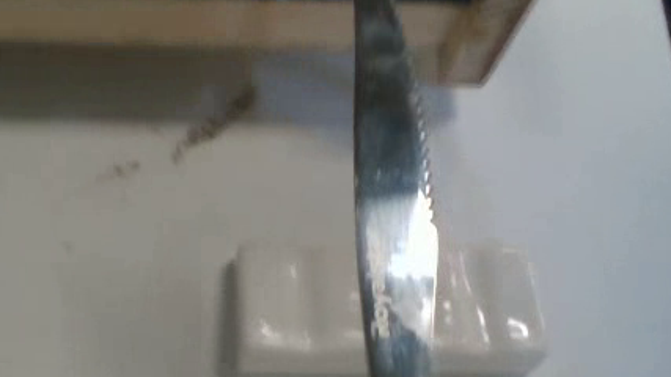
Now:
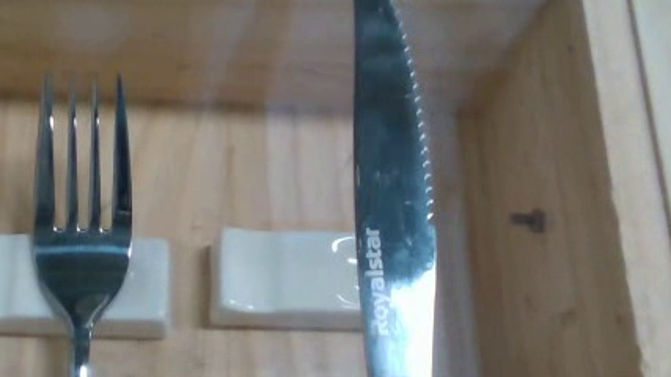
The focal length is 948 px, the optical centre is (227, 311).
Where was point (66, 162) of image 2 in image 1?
out of view
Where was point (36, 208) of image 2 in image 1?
out of view
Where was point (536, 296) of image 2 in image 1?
out of view
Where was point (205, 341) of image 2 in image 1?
out of view
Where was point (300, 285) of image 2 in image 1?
out of view
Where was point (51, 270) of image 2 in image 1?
out of view
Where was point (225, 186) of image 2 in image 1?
out of view
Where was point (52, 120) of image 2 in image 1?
out of view
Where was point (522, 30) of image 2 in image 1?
out of view
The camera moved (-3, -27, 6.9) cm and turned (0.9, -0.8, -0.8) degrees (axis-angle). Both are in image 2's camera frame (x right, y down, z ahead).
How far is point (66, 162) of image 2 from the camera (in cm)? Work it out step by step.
Same point in image 1: out of view, so can't triangulate
Estimated depth ≈ 34.1 cm
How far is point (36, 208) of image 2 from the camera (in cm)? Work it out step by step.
Same point in image 1: out of view, so can't triangulate
Estimated depth ≈ 32.5 cm
